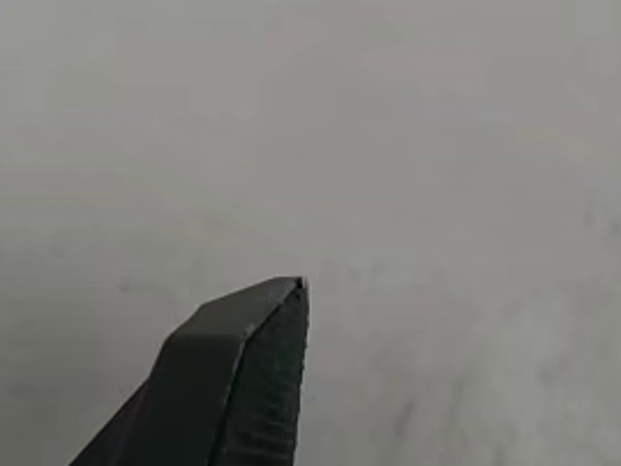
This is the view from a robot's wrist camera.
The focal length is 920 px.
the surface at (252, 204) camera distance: 18.2 centimeters
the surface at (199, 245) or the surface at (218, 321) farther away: the surface at (199, 245)
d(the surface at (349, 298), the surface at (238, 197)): 3.0 centimeters
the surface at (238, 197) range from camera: 18.2 centimeters
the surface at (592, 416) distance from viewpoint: 17.2 centimeters
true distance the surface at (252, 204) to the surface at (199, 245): 1.4 centimeters
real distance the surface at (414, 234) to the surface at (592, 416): 5.0 centimeters
